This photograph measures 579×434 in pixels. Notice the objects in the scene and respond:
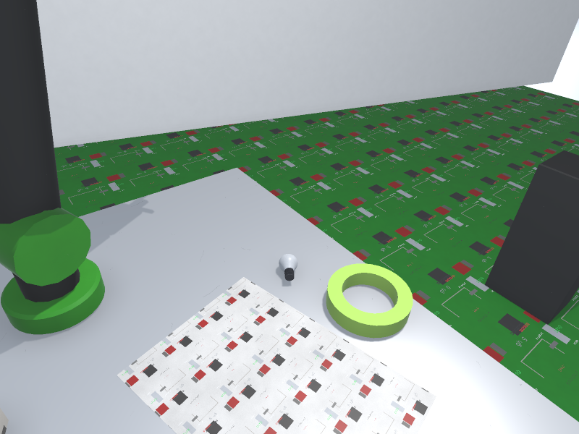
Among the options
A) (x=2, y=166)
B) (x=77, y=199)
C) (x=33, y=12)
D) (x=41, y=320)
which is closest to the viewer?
(x=33, y=12)

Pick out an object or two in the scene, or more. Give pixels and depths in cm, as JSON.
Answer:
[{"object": "bulb", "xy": [288, 265], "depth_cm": 58.9}]

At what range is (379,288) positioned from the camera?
58.9cm

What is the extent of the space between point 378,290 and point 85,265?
41.4 centimetres

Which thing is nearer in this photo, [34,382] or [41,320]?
[34,382]

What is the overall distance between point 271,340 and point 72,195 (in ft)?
6.927

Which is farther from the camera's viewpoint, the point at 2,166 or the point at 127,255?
the point at 127,255

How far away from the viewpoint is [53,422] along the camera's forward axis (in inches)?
16.28

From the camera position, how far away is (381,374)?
18.68 inches

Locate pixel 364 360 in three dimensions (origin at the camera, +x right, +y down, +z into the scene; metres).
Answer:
(0.091, 0.174, 0.489)

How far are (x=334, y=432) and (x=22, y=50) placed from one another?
0.480 meters

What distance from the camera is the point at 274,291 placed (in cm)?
57.7

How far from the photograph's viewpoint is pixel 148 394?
17.39 inches

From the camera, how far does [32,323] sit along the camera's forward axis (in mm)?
483

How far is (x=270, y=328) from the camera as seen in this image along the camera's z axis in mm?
523

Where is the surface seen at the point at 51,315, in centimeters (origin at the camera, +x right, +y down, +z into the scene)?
(-28.7, 11.8, 48.4)

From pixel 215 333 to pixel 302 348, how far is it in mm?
112

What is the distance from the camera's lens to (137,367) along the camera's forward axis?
46.8 cm
